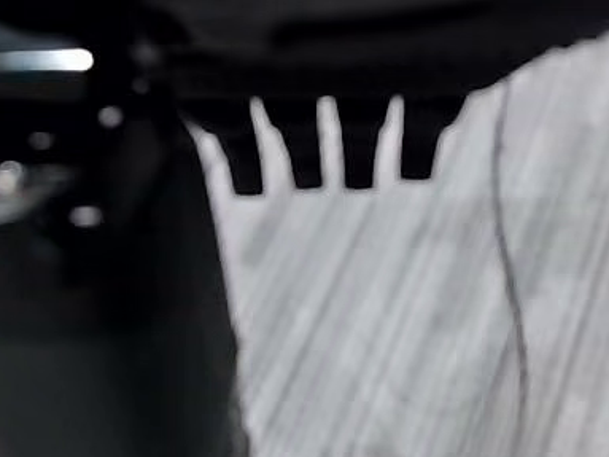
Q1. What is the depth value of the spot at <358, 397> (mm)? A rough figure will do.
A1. 672 millimeters.

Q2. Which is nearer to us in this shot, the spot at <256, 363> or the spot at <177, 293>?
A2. The spot at <177, 293>.

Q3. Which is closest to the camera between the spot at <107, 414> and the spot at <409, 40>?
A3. The spot at <409, 40>.

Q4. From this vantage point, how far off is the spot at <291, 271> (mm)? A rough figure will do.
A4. 735 millimeters.

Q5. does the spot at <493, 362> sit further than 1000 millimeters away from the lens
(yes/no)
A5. No.

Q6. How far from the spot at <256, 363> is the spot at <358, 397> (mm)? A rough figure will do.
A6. 149 millimeters.

